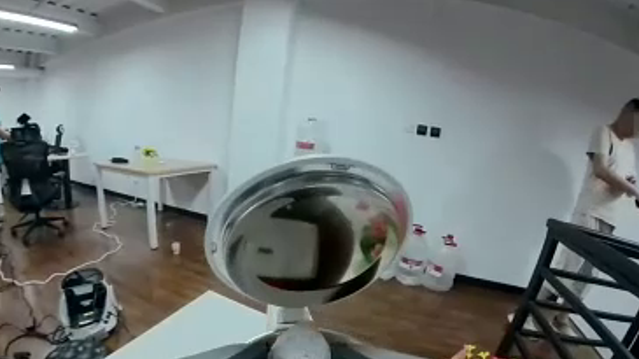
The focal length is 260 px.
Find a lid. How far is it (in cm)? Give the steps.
Pixel: (307, 233)
Edges: (207, 232), (405, 232)
Size in pixels = 405 - 207 = 198 px
Physical size ≈ 12.0 cm
Depth = focal length · physical size / size in pixels = 260 · 12.0 / 198 = 15.8 cm
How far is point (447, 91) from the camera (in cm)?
195.8
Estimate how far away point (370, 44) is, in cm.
208.2
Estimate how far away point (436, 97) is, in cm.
200.3
